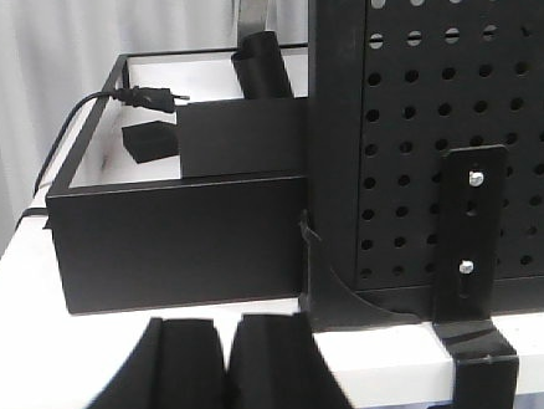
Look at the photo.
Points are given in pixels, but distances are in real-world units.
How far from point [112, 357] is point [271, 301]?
~3.6 in

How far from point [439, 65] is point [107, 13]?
~31.4 in

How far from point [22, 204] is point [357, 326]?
~34.5 in

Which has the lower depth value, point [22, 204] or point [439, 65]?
point [439, 65]

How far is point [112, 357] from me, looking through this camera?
~12.0 in

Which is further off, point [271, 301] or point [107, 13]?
point [107, 13]

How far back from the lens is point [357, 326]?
~12.4 in

